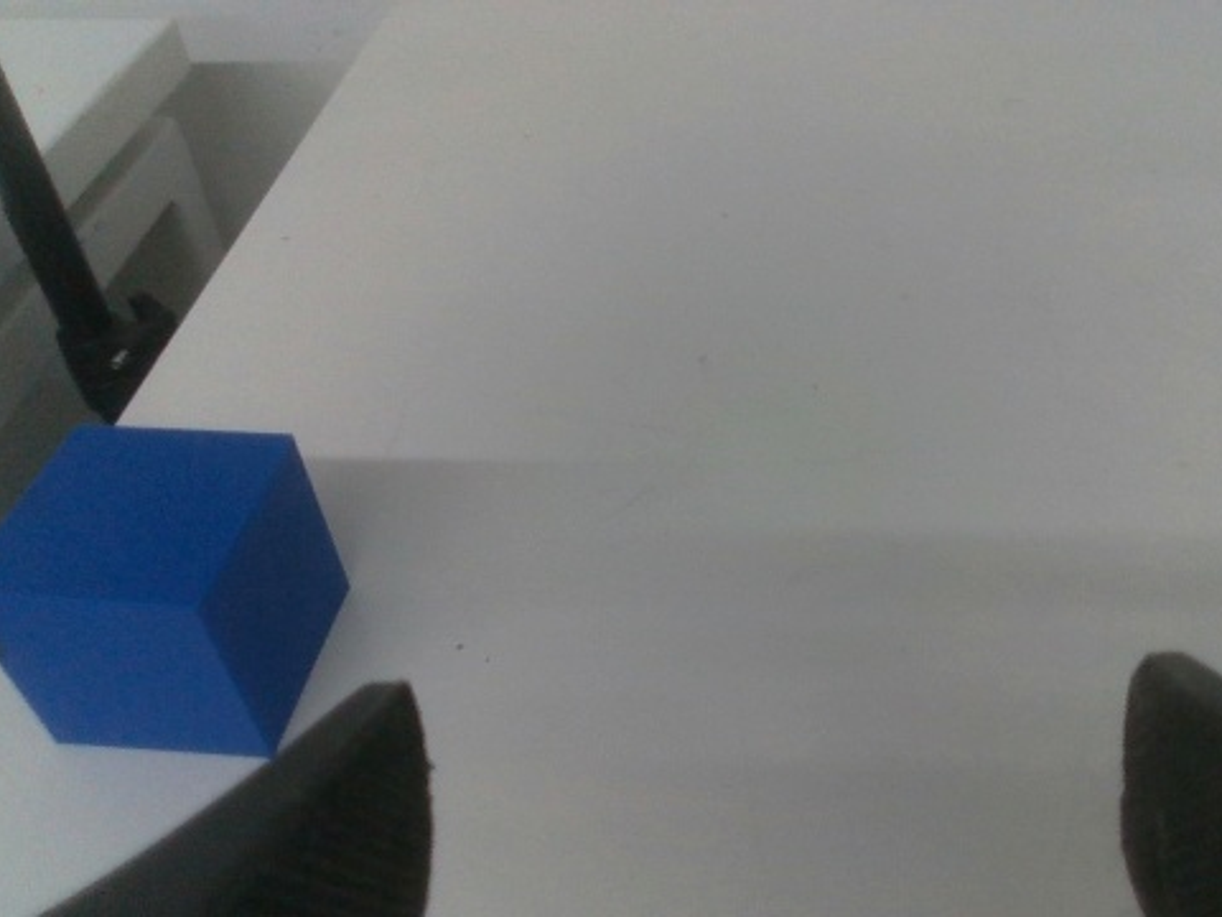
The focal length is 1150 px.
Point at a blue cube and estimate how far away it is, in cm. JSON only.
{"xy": [151, 587], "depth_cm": 21.2}
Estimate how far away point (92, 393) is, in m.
0.420
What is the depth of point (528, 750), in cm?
23.8
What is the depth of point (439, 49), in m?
0.533
